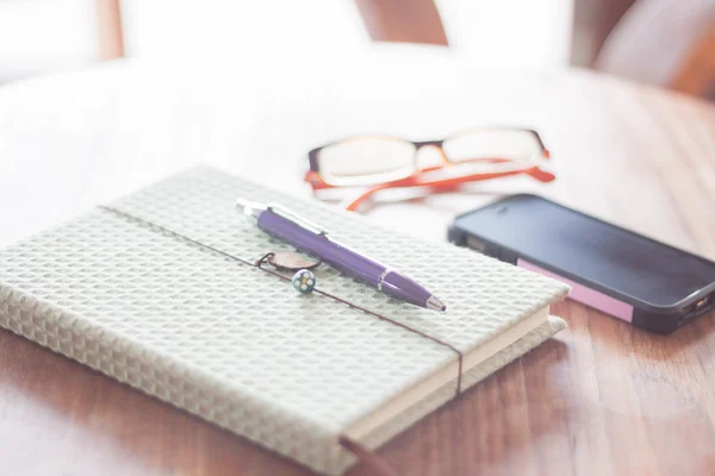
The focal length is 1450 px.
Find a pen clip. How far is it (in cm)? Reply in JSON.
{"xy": [297, 219], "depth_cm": 68.6}
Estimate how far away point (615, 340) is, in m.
0.67
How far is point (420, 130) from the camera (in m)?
0.89
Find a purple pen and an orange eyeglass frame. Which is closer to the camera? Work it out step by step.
Purple pen: pixel (336, 254), depth ≈ 66.3 cm
Orange eyeglass frame: pixel (421, 171), depth ≈ 82.0 cm
Comparison: 66.3 < 82.0
Answer: purple pen
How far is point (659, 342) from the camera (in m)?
0.67
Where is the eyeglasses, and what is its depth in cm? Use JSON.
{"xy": [408, 169], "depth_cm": 81.9}
